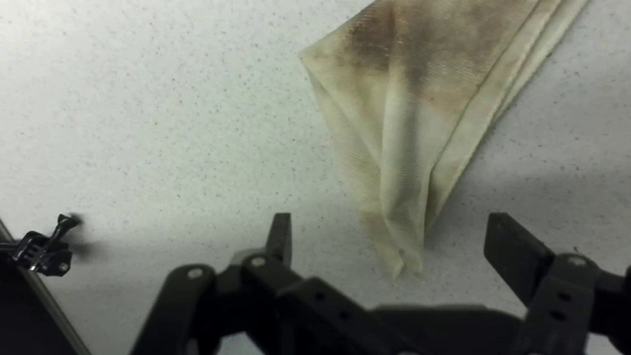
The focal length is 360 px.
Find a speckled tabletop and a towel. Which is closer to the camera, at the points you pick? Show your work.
Speckled tabletop: at (187, 138), depth ≈ 31.7 cm
Towel: at (419, 74), depth ≈ 25.3 cm
Comparison: 25.3 < 31.7
Closer: towel
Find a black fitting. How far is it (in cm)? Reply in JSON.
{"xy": [42, 251], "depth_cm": 36.8}
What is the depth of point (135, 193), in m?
0.356
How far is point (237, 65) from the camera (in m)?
0.281
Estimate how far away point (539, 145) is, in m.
0.257
